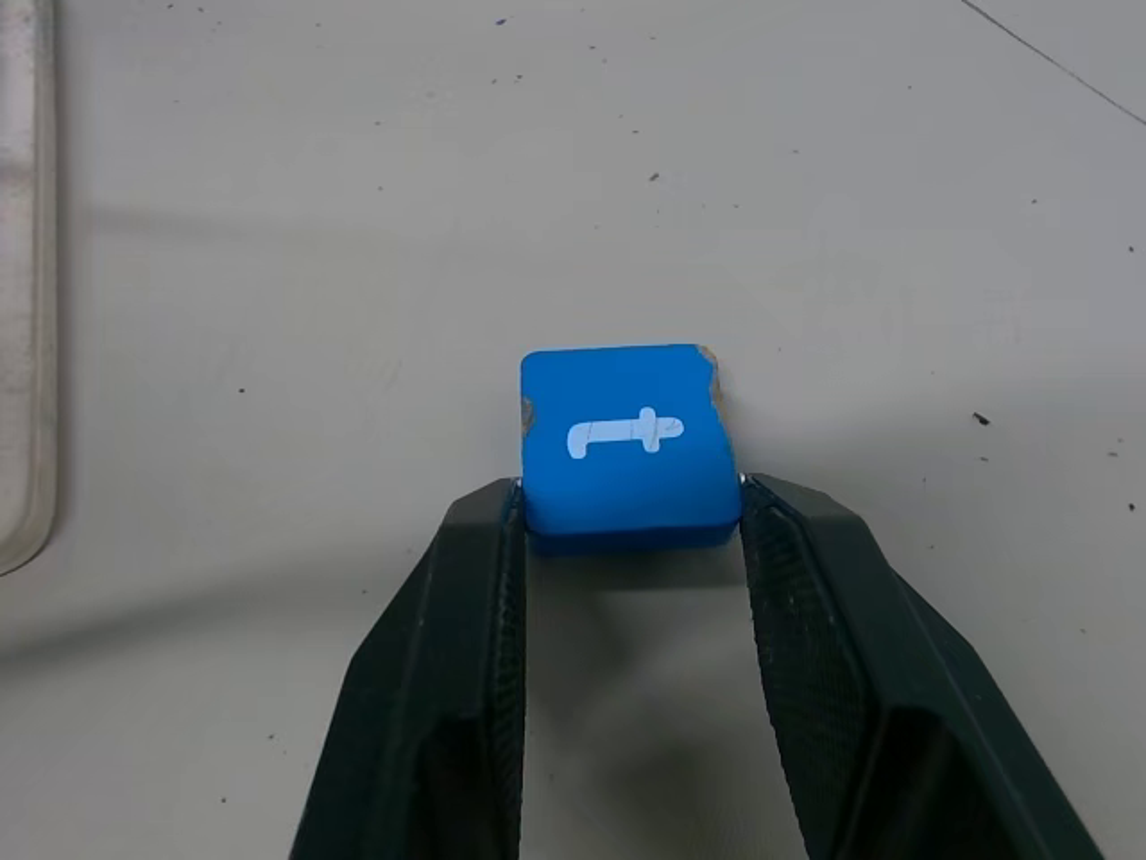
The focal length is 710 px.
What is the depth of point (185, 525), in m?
0.106
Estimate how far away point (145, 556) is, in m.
0.104
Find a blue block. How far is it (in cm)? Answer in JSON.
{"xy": [627, 448], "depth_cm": 9.8}
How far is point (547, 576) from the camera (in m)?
0.106
